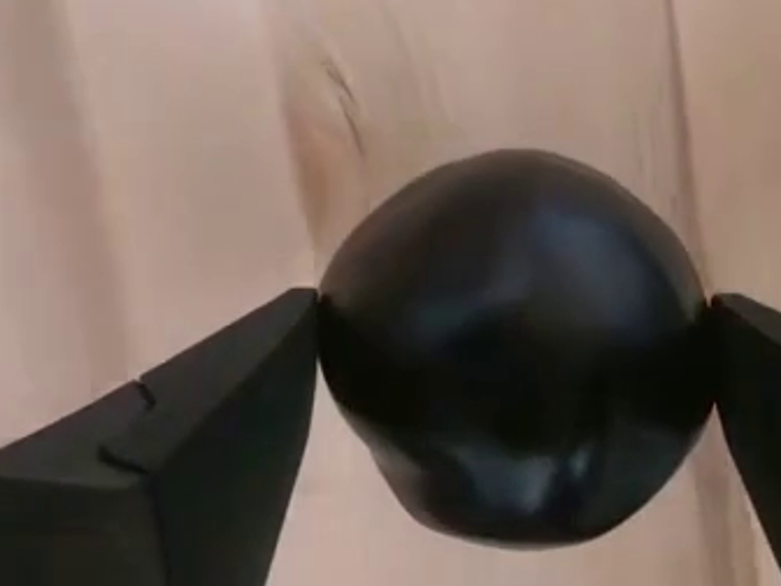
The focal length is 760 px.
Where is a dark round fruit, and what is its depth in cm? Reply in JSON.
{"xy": [514, 338], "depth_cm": 9.0}
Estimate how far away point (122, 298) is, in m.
0.165
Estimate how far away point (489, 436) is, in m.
0.089
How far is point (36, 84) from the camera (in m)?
0.156
